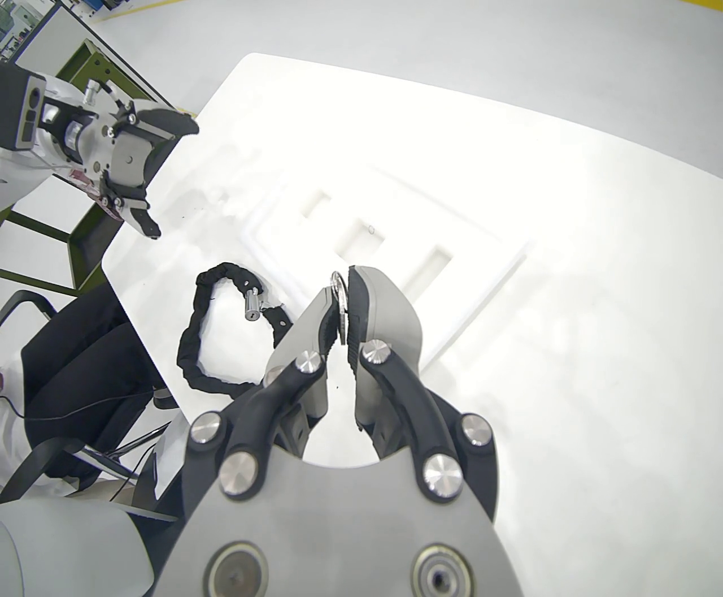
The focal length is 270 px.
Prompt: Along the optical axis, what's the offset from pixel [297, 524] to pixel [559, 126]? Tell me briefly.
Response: About 10 in further away.

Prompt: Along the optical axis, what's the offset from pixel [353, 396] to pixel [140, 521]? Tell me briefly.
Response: About 8 in further away.

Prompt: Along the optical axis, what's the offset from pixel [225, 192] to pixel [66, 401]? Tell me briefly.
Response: About 3 in further away.

